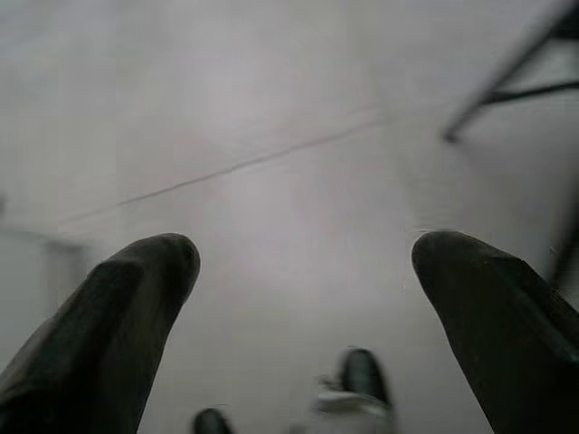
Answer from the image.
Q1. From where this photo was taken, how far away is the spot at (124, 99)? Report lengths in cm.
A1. 87.0

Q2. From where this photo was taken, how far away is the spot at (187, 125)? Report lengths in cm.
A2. 81.8

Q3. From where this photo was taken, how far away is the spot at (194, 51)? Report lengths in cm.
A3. 85.0

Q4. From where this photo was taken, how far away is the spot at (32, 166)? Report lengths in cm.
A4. 90.6

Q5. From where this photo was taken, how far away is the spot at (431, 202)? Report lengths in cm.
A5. 62.9

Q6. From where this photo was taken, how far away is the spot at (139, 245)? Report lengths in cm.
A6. 9.1

